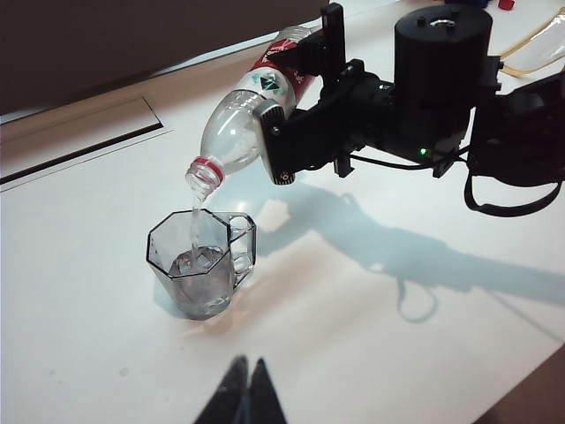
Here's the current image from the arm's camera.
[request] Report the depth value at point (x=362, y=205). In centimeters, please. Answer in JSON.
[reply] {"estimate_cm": 54.9}
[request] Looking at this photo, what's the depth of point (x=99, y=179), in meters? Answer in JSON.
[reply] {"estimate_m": 0.578}
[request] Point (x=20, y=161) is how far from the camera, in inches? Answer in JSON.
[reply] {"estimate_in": 23.7}
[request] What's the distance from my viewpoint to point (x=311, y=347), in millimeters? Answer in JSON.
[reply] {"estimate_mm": 423}
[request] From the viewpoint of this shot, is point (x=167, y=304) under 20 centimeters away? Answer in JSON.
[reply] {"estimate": false}
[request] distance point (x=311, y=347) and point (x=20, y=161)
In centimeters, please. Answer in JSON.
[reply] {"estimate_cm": 51.1}
